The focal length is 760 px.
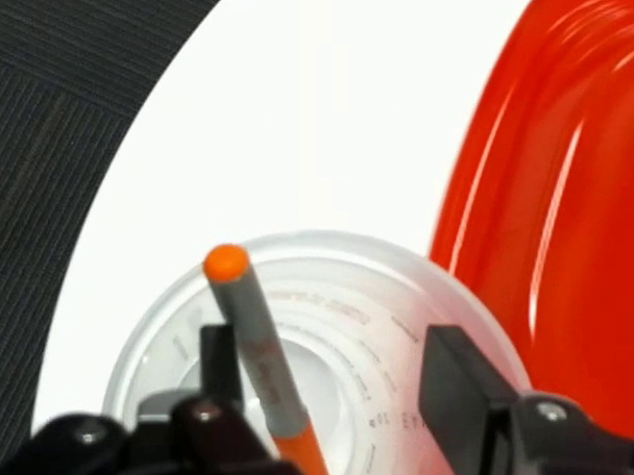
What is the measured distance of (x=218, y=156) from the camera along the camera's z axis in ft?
0.950

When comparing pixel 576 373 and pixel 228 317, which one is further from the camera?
pixel 576 373

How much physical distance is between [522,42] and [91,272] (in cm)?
18.4

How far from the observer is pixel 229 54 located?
300mm

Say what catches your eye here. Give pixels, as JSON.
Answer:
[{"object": "orange marker", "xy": [258, 344]}]

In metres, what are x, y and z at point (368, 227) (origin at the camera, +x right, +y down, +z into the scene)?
(0.018, -0.003, 0.292)

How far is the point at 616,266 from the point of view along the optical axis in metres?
0.277

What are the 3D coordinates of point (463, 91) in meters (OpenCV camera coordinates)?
(0.054, -0.055, 0.309)

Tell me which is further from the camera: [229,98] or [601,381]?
[229,98]

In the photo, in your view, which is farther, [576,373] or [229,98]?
[229,98]

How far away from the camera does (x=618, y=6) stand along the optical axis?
31.1 centimetres

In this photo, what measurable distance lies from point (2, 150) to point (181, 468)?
0.978 m

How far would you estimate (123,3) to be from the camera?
3.480 ft

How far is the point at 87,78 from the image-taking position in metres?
1.031

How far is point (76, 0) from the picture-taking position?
41.41 inches

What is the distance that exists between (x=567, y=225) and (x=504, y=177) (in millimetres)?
29

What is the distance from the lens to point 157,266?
0.277 m

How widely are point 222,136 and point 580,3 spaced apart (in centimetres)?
14.2
